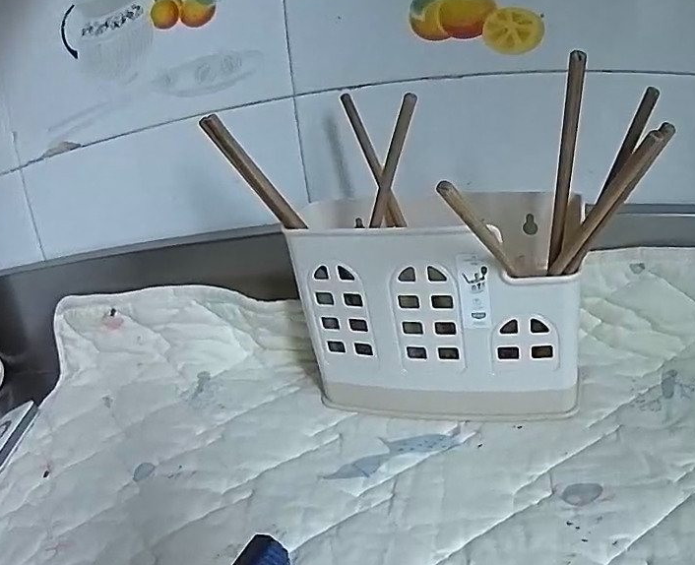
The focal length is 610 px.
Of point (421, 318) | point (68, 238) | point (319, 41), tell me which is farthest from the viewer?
point (68, 238)

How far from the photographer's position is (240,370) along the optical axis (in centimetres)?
53.1

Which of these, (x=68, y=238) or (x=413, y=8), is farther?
(x=68, y=238)

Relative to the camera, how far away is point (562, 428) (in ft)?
1.233

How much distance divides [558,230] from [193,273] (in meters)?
0.327

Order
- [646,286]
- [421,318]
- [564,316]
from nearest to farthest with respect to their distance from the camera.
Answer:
[564,316] < [421,318] < [646,286]

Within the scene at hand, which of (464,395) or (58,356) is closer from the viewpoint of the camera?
(464,395)

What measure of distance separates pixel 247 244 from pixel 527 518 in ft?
1.055

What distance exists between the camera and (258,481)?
1.272ft

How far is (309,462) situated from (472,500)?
118 mm

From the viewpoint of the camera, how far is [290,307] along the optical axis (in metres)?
0.489

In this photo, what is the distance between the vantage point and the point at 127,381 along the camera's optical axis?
558 mm

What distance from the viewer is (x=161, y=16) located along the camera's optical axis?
18.94 inches

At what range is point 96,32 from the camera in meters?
0.501

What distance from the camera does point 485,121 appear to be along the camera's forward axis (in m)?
0.449

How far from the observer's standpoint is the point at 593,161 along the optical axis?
43.7cm

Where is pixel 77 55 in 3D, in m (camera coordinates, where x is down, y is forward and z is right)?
(-0.220, 0.515, -0.269)

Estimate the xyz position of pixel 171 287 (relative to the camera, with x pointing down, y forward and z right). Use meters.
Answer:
(0.001, 0.544, -0.163)

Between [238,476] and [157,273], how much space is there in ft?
0.766

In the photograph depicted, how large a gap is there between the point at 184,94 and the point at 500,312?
1.095 feet

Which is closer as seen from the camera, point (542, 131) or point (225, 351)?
point (542, 131)

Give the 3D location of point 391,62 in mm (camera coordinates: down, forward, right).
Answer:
(-171, 451, 26)

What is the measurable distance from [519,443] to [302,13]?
0.362 metres
